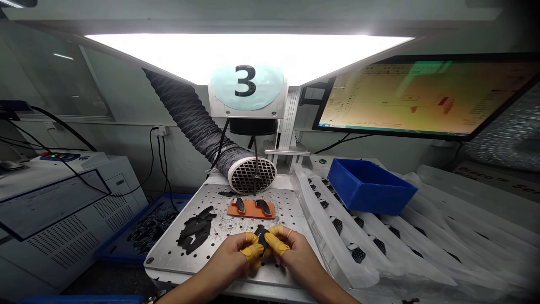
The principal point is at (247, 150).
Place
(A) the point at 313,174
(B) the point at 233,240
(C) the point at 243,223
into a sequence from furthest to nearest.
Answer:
(A) the point at 313,174, (C) the point at 243,223, (B) the point at 233,240

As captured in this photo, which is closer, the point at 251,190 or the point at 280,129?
the point at 251,190

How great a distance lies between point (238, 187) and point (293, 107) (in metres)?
0.393

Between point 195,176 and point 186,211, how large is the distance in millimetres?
1035

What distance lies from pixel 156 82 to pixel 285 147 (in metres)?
0.587

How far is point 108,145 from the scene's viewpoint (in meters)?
1.126

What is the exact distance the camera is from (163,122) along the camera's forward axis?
3.271ft

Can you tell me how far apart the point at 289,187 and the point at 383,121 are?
16.00 inches

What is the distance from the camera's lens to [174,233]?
0.290 m

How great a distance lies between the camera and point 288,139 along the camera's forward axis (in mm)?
519

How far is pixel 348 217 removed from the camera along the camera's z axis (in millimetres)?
305

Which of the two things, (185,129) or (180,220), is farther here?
(185,129)

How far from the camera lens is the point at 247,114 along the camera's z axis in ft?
0.567

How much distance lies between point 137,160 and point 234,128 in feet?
3.825

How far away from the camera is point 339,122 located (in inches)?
17.28

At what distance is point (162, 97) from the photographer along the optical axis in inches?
20.27

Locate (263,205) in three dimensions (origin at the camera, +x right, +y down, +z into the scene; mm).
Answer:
(44, 198, 359)

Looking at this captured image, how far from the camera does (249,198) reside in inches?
16.20

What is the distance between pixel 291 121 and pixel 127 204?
1.227 metres

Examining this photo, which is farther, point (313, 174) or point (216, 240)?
point (313, 174)

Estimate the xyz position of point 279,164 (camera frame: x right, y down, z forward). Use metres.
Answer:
(0.171, 0.099, 0.690)

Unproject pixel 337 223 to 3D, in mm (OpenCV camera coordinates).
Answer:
(212, 228, 309)

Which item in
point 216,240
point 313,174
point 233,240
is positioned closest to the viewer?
point 233,240
